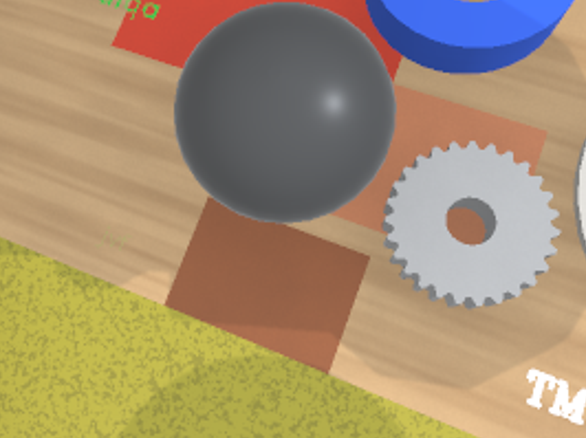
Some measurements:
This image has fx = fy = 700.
Give the 3D distance separating the gear at column 501, row 216 and the spot at column 331, row 69. Answer in m. 0.064 metres
Which object, the gear at column 501, row 216 or the ball at column 285, row 113, has more distance to the camera? the gear
quick q: the spot at column 331, row 69 under 0.2 metres from the cam? yes
Could you check which is nearer to the camera, the spot at column 331, row 155 or the spot at column 567, row 370? the spot at column 331, row 155
What's the distance between the ball at column 285, row 113 and the spot at column 245, row 307, in m? 0.069 metres
Guess how far the spot at column 487, row 373 is from the lens. Answer in m. 0.196 metres
Say the depth of the spot at column 245, row 307. Answer in m. 0.201 metres
